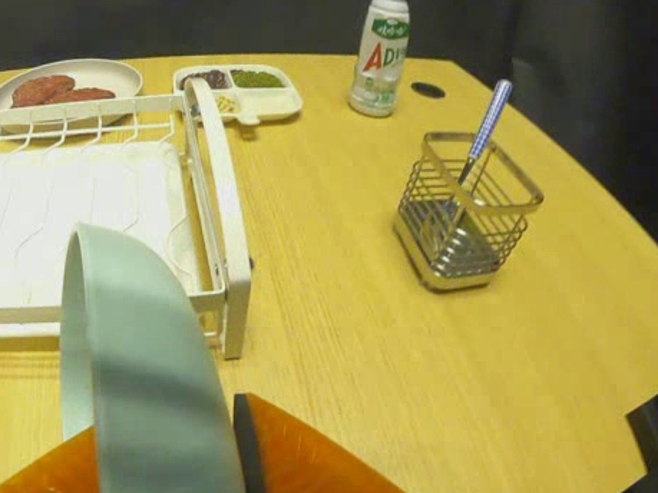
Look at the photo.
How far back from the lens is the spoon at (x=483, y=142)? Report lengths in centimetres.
37.4 centimetres.
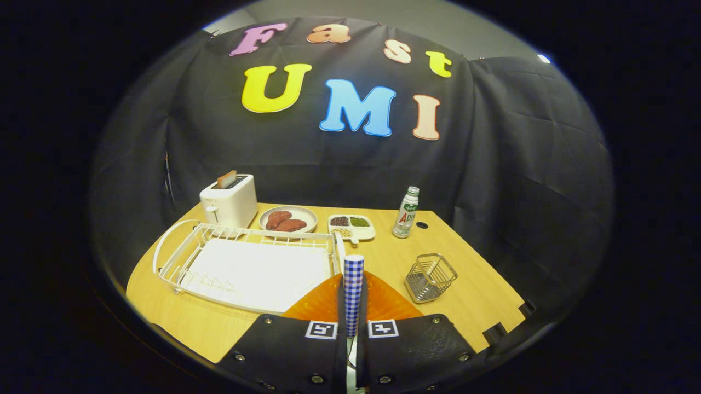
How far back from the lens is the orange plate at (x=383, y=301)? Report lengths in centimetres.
9.2 centimetres.
